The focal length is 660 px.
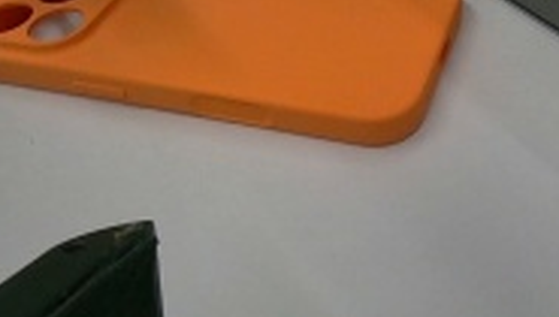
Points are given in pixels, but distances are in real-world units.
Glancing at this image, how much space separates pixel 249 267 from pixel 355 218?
0.093 feet

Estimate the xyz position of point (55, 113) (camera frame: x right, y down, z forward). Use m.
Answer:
(-0.065, -0.013, 0.216)

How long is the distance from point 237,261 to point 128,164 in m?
0.05

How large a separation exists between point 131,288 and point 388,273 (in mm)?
90

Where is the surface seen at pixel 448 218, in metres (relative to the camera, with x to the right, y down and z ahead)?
(0.042, 0.015, 0.160)

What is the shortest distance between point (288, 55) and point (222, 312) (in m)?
0.08

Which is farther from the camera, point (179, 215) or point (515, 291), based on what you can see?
point (179, 215)

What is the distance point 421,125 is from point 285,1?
2.52 inches

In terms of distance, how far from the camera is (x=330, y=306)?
150 mm

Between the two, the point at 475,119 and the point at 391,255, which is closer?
the point at 391,255

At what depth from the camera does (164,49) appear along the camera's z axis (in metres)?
0.21

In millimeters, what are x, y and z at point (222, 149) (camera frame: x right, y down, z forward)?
(-15, -2, 192)

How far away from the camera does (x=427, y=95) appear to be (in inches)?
7.08

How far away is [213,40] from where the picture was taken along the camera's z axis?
20.8 cm

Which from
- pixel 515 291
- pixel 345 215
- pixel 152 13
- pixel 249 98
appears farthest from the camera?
pixel 152 13

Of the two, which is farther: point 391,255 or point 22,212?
point 22,212

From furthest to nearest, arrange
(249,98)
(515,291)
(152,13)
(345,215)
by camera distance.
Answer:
(152,13)
(249,98)
(345,215)
(515,291)

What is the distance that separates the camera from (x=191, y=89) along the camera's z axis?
19.5 cm

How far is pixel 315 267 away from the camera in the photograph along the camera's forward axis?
0.16 m

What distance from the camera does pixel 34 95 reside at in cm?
22.5

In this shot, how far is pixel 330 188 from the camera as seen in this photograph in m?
0.17

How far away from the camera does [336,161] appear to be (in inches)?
7.09
